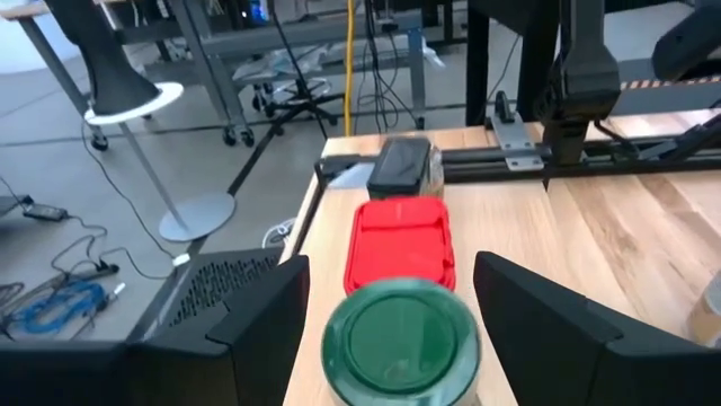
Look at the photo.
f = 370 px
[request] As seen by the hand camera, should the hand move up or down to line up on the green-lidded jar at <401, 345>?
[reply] down
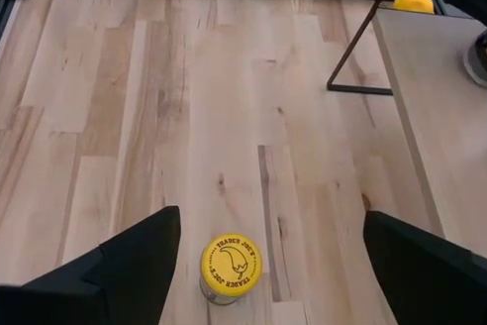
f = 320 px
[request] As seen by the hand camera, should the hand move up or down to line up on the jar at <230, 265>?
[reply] down
